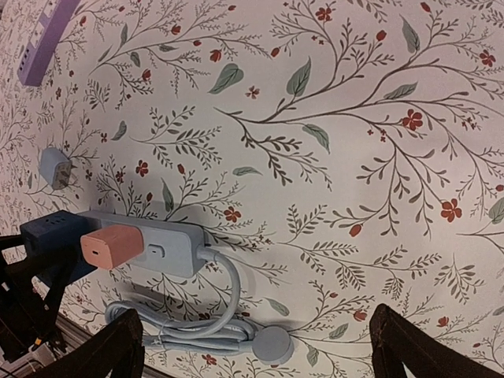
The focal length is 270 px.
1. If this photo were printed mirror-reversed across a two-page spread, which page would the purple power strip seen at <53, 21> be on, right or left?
right
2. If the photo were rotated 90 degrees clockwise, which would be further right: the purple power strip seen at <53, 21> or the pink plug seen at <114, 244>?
the purple power strip
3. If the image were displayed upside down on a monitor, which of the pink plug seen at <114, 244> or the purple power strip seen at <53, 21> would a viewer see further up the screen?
the pink plug
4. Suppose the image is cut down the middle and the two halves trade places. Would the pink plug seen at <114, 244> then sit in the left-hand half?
no
